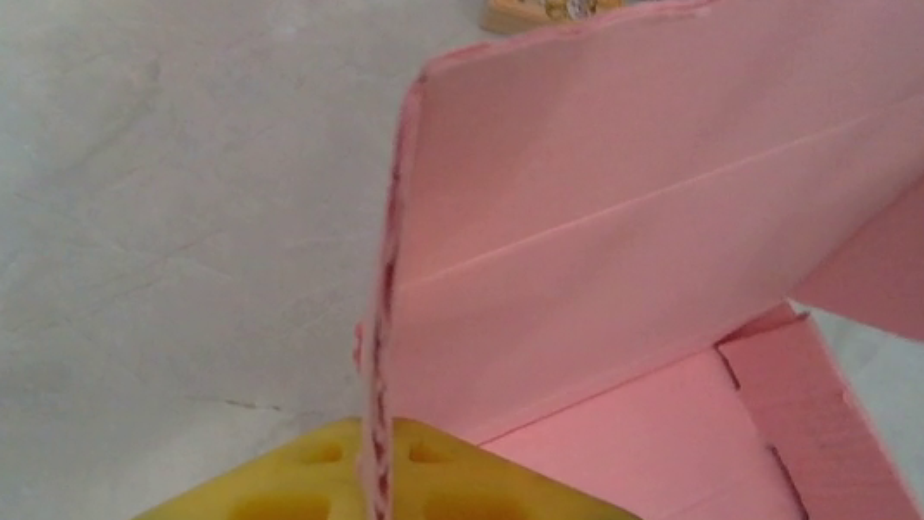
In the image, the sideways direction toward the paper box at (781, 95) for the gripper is right.
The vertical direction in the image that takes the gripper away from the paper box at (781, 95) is down.
